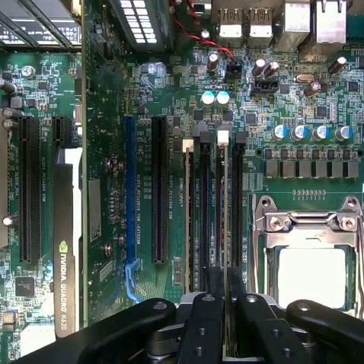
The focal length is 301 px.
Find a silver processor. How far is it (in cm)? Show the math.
Location: (311, 276)
Edges: (277, 278), (345, 278)
Size in pixels = 345 - 277 = 68 px
Real size ≈ 4.3 cm
Distance = focal length · real size / size in pixels = 301 · 4.3 / 68 = 19.0 cm
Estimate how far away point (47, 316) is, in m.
0.191
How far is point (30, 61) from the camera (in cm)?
19.0
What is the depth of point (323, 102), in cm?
19.3
